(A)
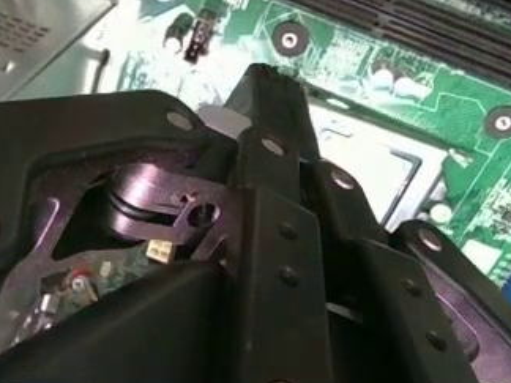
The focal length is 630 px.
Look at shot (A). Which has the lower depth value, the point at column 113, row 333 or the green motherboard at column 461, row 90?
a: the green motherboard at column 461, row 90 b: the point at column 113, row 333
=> b
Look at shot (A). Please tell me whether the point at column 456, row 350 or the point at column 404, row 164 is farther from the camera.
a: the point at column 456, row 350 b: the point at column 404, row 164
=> b
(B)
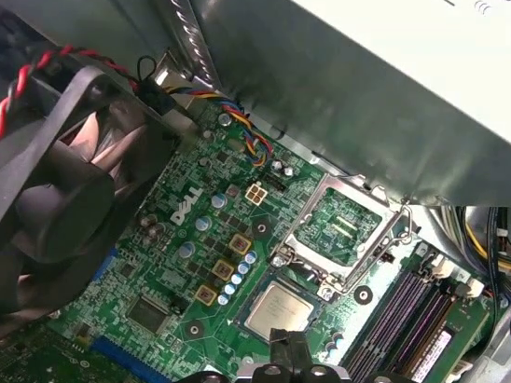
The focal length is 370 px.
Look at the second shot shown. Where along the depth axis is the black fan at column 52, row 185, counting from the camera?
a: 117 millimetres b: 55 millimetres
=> a
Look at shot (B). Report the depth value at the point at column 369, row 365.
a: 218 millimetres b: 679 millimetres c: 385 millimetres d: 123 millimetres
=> a
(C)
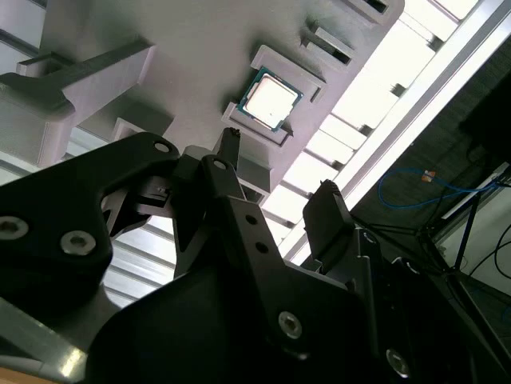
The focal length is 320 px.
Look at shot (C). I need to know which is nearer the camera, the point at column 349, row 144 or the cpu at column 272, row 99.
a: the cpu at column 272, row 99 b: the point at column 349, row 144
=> a
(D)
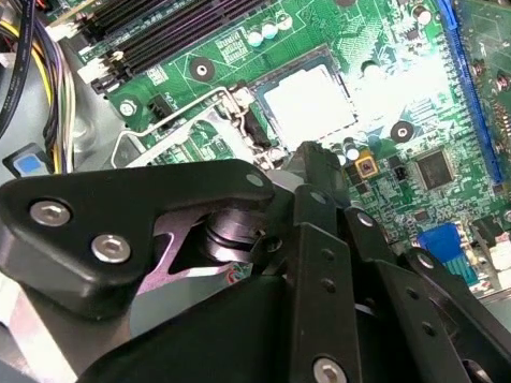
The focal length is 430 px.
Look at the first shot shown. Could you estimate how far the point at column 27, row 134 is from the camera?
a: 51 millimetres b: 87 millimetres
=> b
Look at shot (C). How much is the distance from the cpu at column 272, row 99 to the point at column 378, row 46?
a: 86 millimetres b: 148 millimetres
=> a
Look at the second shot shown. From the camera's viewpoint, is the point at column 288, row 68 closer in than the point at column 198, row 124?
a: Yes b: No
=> a
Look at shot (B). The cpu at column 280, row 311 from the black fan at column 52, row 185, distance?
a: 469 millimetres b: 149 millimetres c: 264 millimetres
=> b
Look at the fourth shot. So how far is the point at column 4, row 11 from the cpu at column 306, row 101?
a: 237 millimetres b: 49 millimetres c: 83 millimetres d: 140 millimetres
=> d
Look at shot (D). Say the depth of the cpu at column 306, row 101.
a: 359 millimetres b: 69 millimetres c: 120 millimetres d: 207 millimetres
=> d
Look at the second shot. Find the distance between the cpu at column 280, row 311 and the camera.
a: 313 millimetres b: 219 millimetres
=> b
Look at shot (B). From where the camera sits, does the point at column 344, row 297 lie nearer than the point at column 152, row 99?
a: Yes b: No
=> b
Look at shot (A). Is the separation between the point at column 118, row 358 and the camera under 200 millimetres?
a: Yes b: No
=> a
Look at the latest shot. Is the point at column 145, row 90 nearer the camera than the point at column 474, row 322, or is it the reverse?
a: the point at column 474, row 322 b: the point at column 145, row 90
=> a
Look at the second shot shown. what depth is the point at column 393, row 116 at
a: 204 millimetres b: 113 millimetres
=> b
